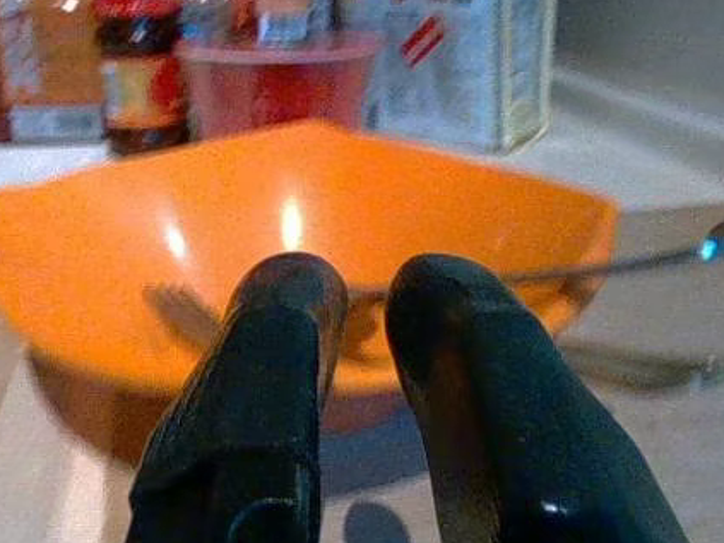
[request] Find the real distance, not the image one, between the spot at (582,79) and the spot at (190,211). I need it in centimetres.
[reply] 41.3cm.
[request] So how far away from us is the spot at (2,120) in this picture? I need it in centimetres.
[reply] 49.2cm.
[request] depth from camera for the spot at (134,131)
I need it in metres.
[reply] 0.467m.
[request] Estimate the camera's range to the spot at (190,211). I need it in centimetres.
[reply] 28.0cm.
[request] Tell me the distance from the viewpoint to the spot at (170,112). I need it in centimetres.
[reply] 46.9cm.
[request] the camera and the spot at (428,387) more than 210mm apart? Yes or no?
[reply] No.
